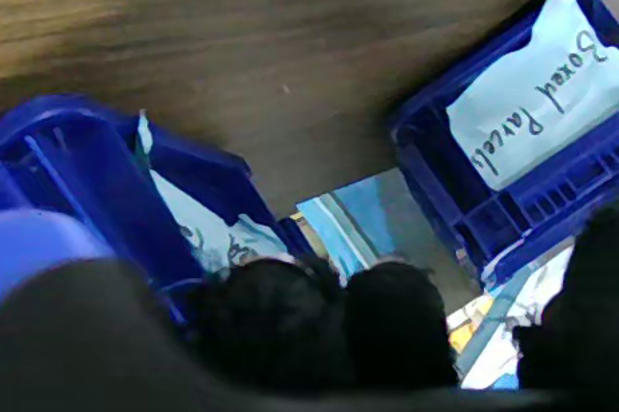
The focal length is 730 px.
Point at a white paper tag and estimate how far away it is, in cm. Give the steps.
Position in the image: (567, 79)
Opposite edges: (475, 166), (598, 41)
Apparent span = sqrt((598 - 475)**2 + (166 - 41)**2) = 175 px
Real span ~ 12.2 cm
Depth = focal length * real span / apparent span = 730 * 12.2 / 175 = 50.9 cm
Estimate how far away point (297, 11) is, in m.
0.383
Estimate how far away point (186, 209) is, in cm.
36.9
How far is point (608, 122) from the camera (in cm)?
52.4
